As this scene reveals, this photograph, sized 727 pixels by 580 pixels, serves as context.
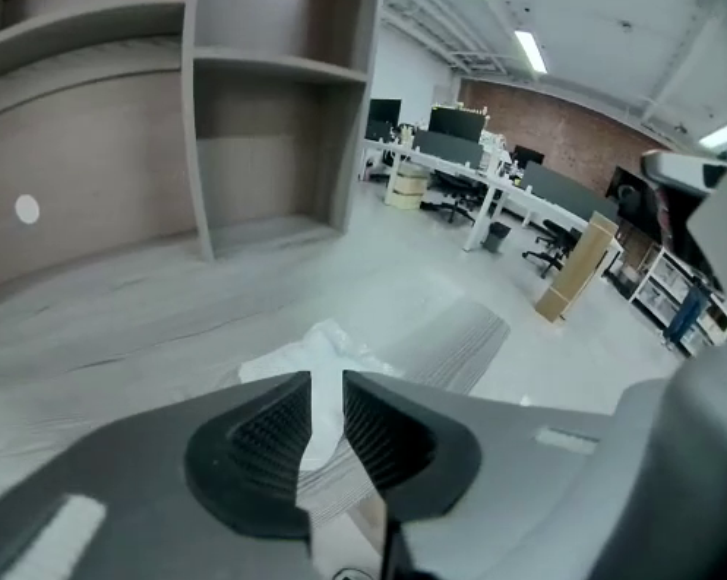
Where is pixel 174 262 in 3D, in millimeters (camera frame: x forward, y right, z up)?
(249, -273, 35)

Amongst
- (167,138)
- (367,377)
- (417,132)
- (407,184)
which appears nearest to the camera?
(367,377)

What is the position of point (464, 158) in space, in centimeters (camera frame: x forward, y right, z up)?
(187.0, 102.2, 123.8)

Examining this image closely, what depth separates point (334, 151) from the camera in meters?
0.357

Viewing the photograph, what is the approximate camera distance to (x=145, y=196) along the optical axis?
0.747 feet

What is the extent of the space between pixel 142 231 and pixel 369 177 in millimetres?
4182

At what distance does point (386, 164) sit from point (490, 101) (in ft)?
9.420

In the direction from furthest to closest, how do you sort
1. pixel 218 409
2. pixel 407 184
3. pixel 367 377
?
1. pixel 407 184
2. pixel 367 377
3. pixel 218 409

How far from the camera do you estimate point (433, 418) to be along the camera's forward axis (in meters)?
0.069

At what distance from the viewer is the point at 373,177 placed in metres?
3.908

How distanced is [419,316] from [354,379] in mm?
194

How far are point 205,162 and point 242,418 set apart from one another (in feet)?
1.266

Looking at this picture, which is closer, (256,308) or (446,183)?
(256,308)

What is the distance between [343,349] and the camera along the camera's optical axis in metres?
0.220

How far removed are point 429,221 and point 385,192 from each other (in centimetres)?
110.4

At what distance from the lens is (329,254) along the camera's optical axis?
13.65 inches

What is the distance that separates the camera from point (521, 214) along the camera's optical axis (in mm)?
3816

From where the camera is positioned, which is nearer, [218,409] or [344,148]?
[218,409]

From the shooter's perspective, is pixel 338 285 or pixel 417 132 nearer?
pixel 338 285

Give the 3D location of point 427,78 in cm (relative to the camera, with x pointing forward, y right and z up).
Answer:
(313.1, 143.1, 399.7)

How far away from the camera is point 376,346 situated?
23.3 cm

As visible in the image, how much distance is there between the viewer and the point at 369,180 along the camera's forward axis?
3.821 m

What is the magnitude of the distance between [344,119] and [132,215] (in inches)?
15.70
